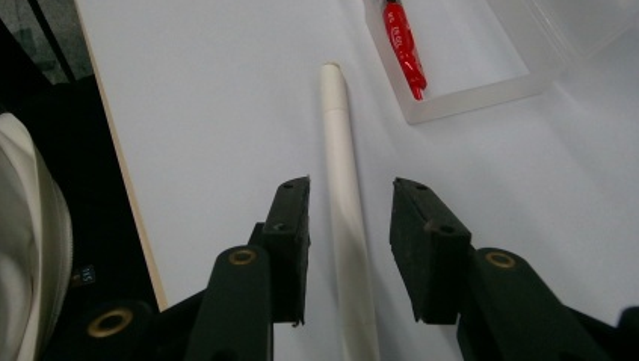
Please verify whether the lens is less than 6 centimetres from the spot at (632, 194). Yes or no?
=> no
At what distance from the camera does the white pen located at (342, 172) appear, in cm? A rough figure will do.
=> 14 centimetres
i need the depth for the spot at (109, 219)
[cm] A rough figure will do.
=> 27 centimetres
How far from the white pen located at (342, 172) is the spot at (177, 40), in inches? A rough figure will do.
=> 5 inches
